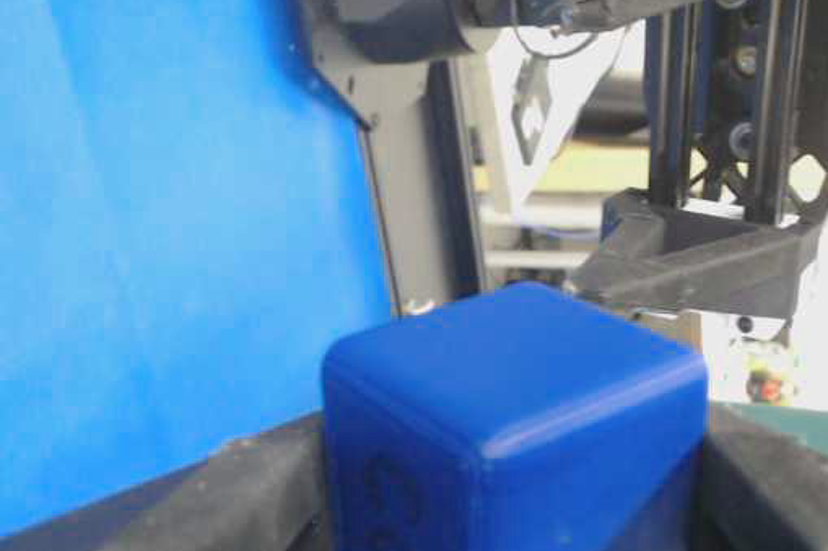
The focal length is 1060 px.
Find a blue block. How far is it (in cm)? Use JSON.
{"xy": [514, 429], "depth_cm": 12.4}
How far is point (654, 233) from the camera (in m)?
0.309
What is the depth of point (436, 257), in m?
0.845
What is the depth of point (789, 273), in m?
0.294
